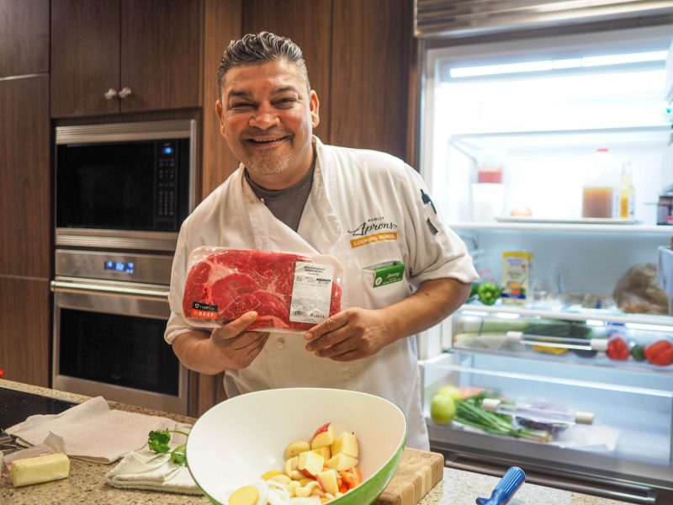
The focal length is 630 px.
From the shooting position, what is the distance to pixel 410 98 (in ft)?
7.73

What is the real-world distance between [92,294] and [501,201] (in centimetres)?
188

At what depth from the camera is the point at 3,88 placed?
320 cm

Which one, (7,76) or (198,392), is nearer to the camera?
(198,392)

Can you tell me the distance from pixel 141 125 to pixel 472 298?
161 centimetres

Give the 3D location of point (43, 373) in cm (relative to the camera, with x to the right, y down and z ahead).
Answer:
(-144, 59, 311)

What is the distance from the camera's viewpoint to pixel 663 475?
209 cm

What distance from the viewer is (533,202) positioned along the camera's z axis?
8.69ft

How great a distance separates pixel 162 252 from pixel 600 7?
6.37 ft

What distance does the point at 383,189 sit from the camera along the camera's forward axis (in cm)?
161

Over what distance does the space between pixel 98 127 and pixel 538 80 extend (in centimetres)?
194

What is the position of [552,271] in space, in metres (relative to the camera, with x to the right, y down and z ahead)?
(0.88, 0.08, 2.60)

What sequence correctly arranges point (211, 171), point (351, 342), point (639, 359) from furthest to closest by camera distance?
point (211, 171)
point (639, 359)
point (351, 342)

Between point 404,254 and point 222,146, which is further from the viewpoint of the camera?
point 222,146

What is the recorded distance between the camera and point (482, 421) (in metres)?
2.35

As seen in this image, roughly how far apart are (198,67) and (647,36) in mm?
1676

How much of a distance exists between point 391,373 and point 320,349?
366 millimetres

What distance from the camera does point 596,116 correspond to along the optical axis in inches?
97.7

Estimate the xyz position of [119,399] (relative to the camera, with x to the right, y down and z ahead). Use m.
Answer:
(-1.00, 0.68, 2.92)

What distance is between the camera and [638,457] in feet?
7.06

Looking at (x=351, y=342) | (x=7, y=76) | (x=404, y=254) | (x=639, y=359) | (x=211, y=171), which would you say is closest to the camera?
(x=351, y=342)

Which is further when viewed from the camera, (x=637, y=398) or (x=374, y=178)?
(x=637, y=398)

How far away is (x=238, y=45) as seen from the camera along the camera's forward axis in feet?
4.78
